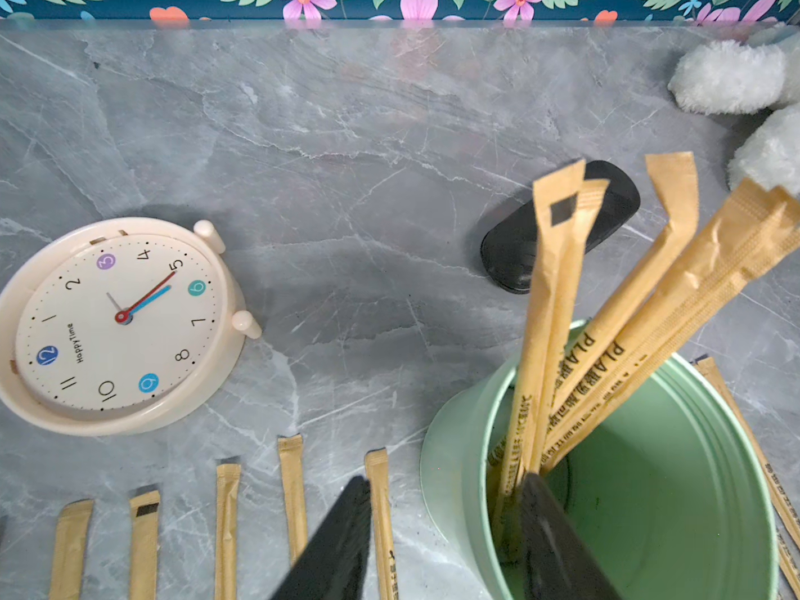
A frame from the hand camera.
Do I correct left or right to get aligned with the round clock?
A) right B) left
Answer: B
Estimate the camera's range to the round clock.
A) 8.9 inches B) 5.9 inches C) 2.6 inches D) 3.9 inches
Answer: A
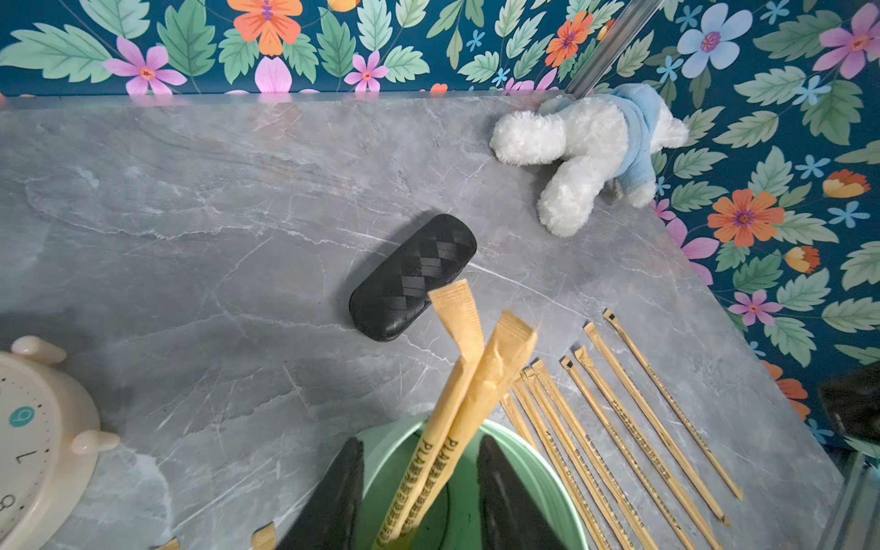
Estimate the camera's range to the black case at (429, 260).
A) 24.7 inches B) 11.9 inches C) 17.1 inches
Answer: B
